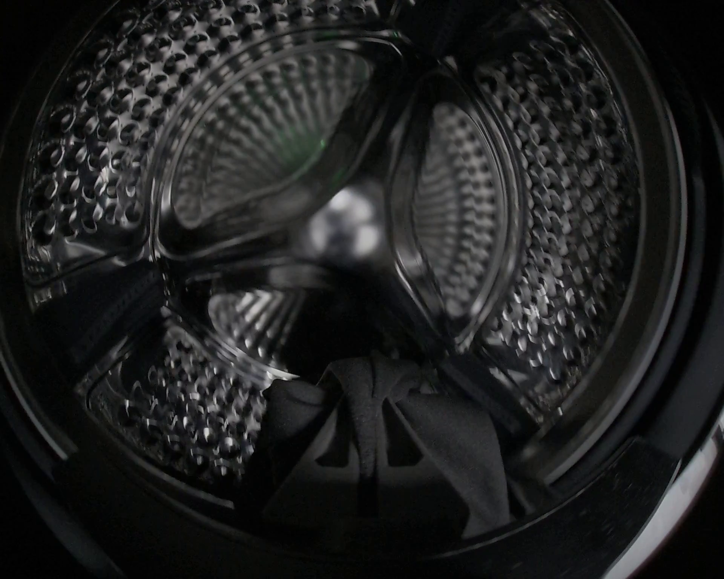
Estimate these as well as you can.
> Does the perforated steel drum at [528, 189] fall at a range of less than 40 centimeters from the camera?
yes
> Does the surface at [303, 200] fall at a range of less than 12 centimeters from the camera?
no
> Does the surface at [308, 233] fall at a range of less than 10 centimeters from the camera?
no
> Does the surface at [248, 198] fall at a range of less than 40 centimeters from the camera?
yes
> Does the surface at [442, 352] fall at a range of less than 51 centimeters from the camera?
yes
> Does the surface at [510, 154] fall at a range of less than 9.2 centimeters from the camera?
no
